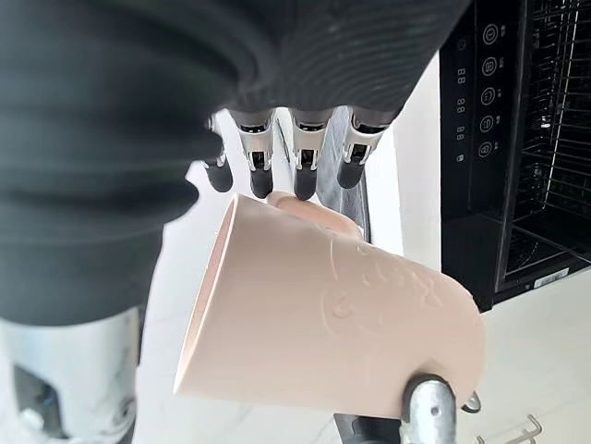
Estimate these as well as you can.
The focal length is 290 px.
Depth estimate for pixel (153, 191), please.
5.7 centimetres.
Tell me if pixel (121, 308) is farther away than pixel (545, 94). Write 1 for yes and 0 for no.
0
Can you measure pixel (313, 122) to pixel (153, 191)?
7.7 centimetres.
